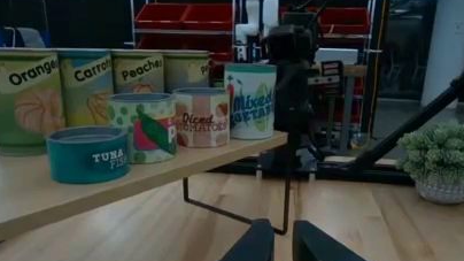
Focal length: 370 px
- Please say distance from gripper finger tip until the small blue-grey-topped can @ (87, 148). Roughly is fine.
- 23 cm
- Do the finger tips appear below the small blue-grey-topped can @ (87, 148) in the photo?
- yes
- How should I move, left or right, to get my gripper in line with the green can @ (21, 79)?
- left
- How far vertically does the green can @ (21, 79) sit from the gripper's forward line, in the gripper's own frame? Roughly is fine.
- up: 2 cm
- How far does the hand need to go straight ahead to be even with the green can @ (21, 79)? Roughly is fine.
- 25 cm
